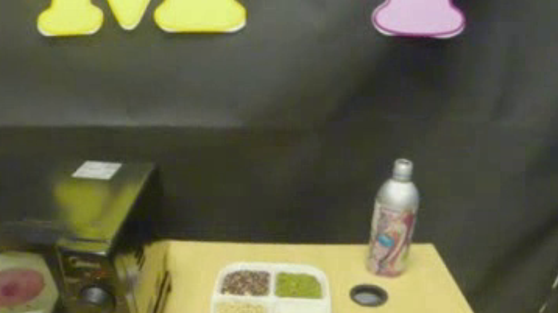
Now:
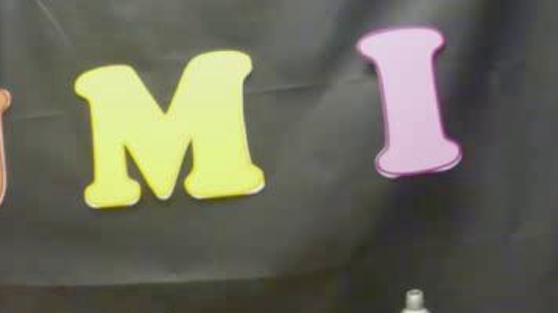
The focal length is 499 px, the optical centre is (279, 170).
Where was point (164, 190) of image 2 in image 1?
[130, 20]
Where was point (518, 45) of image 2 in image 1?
out of view
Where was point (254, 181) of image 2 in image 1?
[234, 18]
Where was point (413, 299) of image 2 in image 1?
[401, 170]
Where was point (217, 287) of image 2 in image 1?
[176, 134]
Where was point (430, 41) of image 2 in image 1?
out of view
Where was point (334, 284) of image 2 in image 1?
[304, 147]
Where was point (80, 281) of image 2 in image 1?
[19, 125]
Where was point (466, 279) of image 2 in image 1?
[446, 159]
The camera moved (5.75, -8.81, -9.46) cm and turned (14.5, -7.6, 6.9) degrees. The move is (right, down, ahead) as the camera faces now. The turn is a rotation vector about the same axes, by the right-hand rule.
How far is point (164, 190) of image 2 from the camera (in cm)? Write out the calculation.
In image 1: (130, 20)
Lens distortion: too large to triangulate
Estimated depth ≈ 92.8 cm
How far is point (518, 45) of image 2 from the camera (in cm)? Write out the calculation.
In image 1: out of view, so can't triangulate
Estimated depth ≈ 87.3 cm
